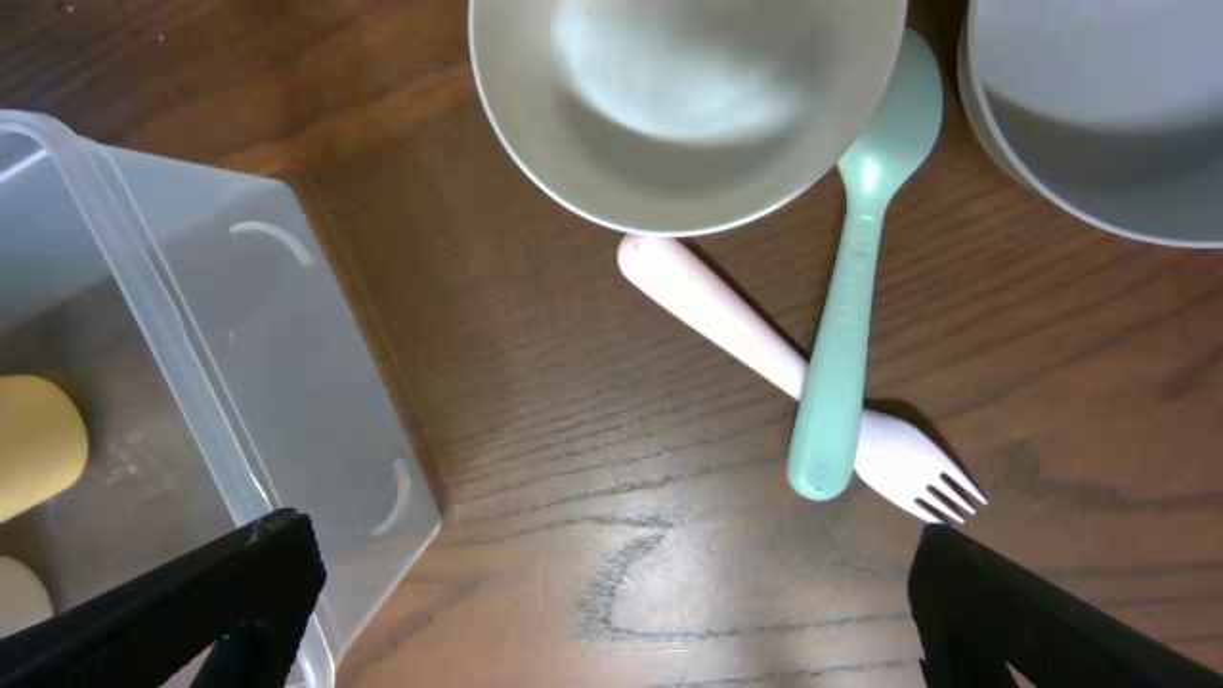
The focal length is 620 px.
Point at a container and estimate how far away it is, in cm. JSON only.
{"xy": [222, 442], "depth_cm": 15.8}
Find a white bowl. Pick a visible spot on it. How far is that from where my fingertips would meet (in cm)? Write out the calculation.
Where the fingertips would meet: pixel (604, 569), depth ≈ 9.5 cm
White bowl: pixel (677, 107), depth ≈ 21.6 cm
Ahead = object depth - fingertip depth = 21.6 - 9.5 = 12.1 cm
Right of the fingertips ≈ 2.5 cm
Down from the fingertips ≈ -11.6 cm
Total distance = √(ahead² + right² + down²) = √(12.1² + 2.5² + (-11.6)²) = 16.9 cm
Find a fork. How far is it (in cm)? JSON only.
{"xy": [906, 469], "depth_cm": 21.5}
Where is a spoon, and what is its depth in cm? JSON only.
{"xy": [881, 161], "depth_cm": 20.0}
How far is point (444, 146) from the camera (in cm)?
23.5
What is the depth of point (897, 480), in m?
0.217
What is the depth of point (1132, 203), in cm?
18.7
